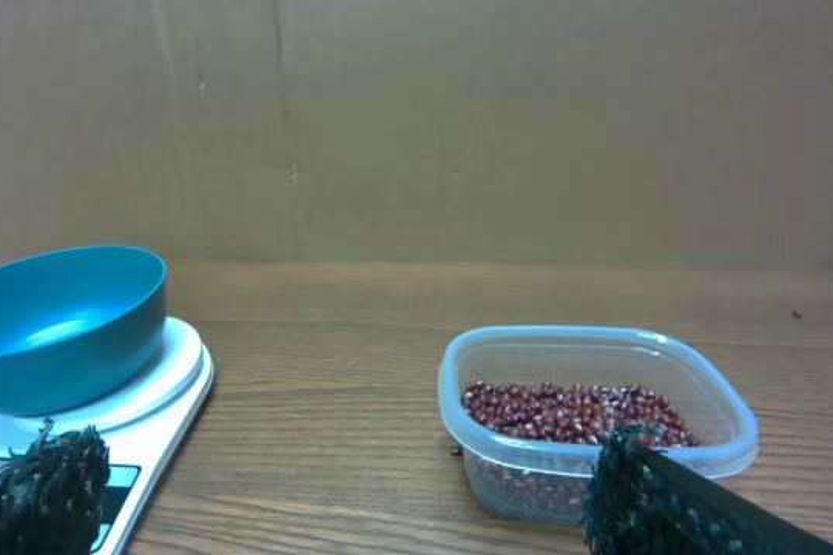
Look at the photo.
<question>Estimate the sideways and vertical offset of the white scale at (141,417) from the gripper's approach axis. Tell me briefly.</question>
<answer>Move the gripper 0.15 metres left and 0.16 metres down.</answer>
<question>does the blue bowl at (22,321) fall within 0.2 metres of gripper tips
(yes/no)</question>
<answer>no</answer>
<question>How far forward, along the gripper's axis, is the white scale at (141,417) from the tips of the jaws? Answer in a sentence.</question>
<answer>For the fingertips to be even with the white scale, the arm must advance 0.20 metres.</answer>
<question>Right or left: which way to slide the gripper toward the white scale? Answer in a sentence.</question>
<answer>To reach the white scale, the hand has to go left.</answer>
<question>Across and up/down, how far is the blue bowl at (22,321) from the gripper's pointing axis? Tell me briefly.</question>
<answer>Go 0.28 metres left and 0.14 metres down.</answer>
